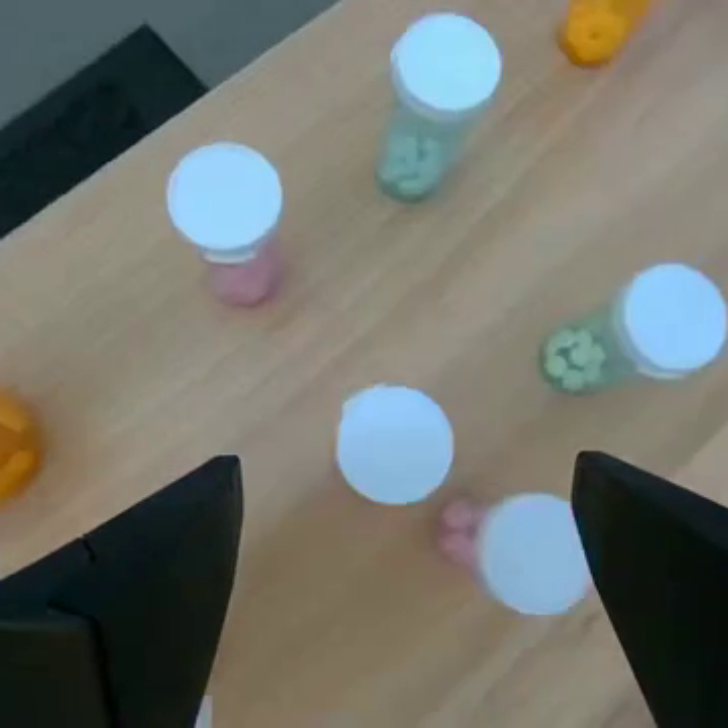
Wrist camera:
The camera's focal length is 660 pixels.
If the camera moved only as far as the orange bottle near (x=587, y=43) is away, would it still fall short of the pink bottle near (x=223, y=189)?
No.
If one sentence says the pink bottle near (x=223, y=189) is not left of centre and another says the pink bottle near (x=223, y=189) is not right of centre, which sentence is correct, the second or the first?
The second.
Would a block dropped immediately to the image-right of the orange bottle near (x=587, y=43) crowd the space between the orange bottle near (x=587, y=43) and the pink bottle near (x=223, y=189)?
No.
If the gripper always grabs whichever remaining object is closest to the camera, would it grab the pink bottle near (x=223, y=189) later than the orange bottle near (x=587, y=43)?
No.
